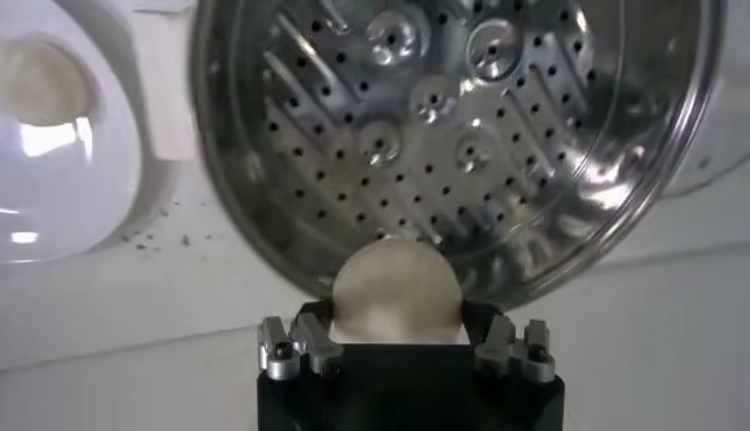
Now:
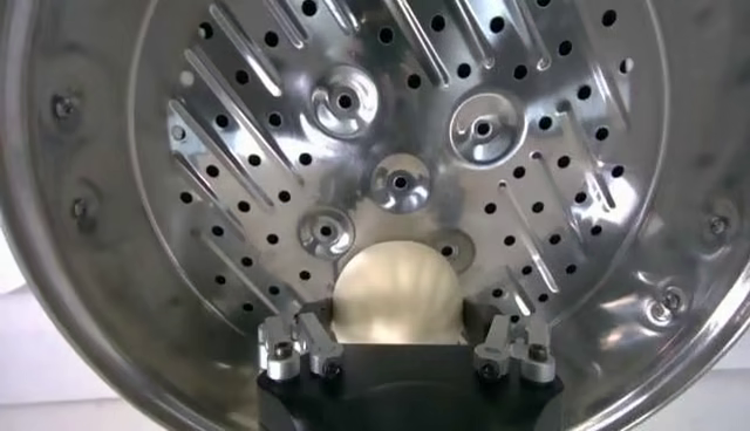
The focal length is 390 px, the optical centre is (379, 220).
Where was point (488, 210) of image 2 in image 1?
[499, 114]
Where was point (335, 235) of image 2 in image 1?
[387, 146]
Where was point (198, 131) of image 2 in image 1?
[283, 72]
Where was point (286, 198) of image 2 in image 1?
[350, 119]
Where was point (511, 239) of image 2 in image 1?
[517, 136]
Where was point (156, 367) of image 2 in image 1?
[279, 245]
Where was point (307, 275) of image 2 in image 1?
[366, 181]
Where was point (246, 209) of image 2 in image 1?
[320, 131]
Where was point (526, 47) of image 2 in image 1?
out of view
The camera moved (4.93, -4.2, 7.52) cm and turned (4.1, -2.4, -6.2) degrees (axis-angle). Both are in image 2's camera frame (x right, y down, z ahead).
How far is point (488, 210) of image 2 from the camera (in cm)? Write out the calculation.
Match in image 1: (499, 114)
Lens distortion: small
Without the rotation = (499, 114) rotated by (-4.1, 2.4, 6.2) degrees = (524, 156)
Shift in y = 156 - 210 = -54 px
Pixels from centre = 156 - 220 = -64 px
Depth = (focal length * move down - pixels from centre * move ahead) / shift = (390 * (-4.2) - (-64) * 7.52) / (-54) = (-1638 - (-481.28)) / (-54) = -1156.72 / (-54) = 21.4 cm
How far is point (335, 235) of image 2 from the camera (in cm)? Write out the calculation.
Match in image 1: (387, 146)
Lens distortion: small
Without the rotation = (387, 146) rotated by (-4.1, 2.4, 6.2) degrees = (410, 177)
Shift in x = 410 - 335 = 75 px
Pixels from centre = 410 - 379 = 31 px
Depth = (focal length * move right - pixels from centre * move ahead) / shift = (390 * 4.93 - 31 * 7.52) / 75 = (1922.7 - 233.12) / 75 = 1689.58 / 75 = 22.5 cm
